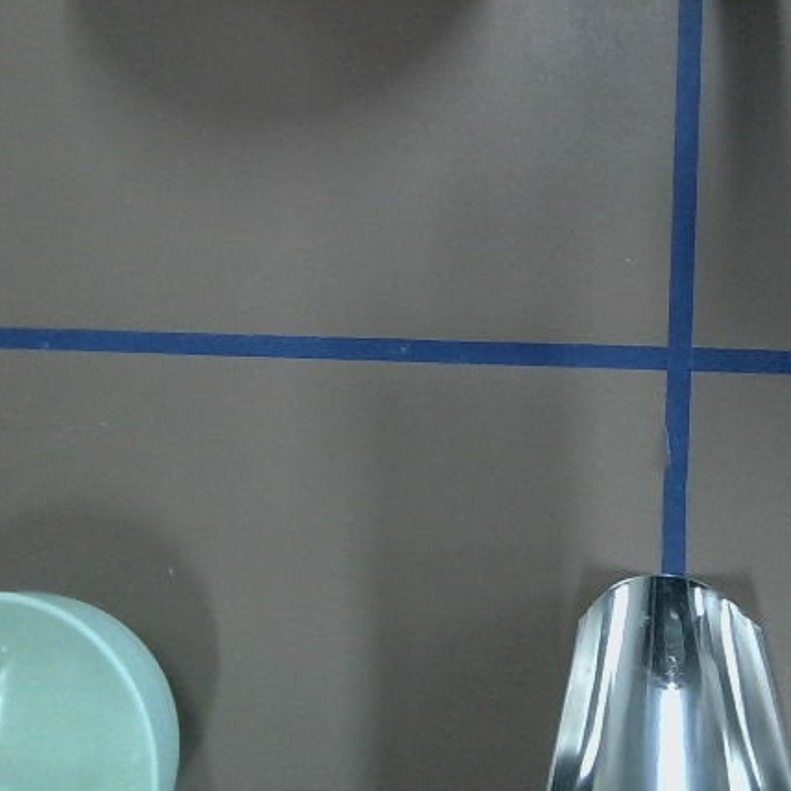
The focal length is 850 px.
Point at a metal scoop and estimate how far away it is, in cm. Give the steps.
Position in the image: (669, 699)
Endpoints: (568, 683), (771, 683)
Span in pixels = 771 - 568 = 203 px
Actual span ≈ 8.1 cm
Depth = focal length * actual span / span in pixels = 850 * 8.1 / 203 = 33.9 cm
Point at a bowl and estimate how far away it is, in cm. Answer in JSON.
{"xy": [48, 699], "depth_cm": 38.1}
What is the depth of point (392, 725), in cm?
36.9
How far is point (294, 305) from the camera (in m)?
0.39
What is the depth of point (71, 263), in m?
0.40
